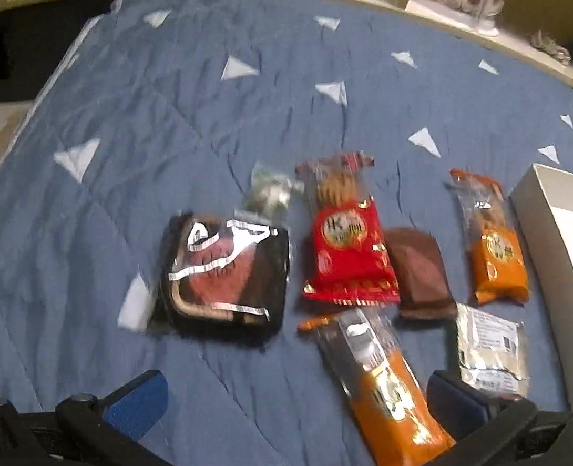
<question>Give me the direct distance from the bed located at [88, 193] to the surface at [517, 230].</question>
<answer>Approximately 39.2 cm</answer>
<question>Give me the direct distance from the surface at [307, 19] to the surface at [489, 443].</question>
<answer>Approximately 53.3 cm</answer>
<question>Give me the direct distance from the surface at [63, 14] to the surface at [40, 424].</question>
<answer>Approximately 76.5 cm</answer>
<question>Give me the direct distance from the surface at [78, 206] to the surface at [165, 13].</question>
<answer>Approximately 32.8 cm</answer>
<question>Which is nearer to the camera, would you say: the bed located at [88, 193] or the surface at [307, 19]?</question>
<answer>The bed located at [88, 193]</answer>
